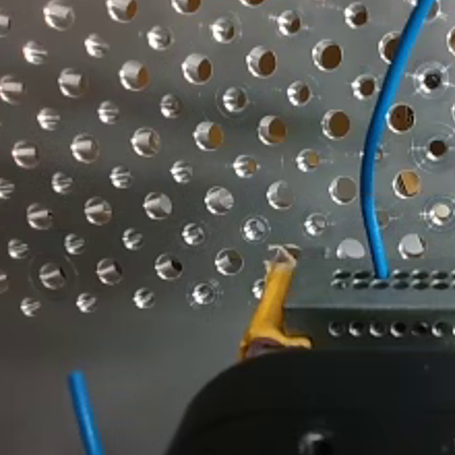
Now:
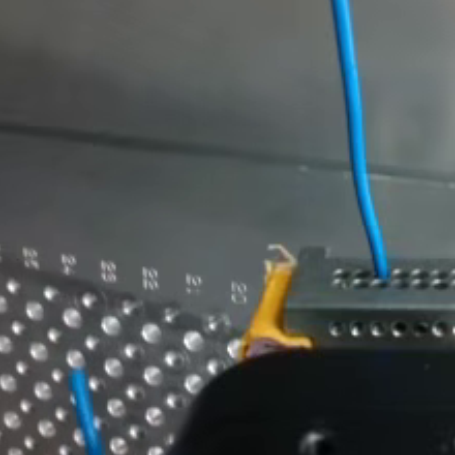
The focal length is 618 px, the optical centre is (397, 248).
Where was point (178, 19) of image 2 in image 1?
out of view
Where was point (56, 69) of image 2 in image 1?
out of view
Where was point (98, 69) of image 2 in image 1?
out of view
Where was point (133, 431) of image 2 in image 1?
out of view
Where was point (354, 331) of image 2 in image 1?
moved
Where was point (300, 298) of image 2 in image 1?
on the gripper
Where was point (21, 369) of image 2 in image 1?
out of view
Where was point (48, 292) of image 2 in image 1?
out of view
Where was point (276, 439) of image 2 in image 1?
on the gripper
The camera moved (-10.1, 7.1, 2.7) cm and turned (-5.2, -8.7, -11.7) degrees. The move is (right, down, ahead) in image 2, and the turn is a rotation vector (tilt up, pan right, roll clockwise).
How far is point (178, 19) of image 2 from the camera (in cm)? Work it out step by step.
In image 1: out of view, so can't triangulate
Estimated depth ~ 23.0 cm
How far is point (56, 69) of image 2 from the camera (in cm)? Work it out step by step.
In image 1: out of view, so can't triangulate
Estimated depth ~ 24.9 cm
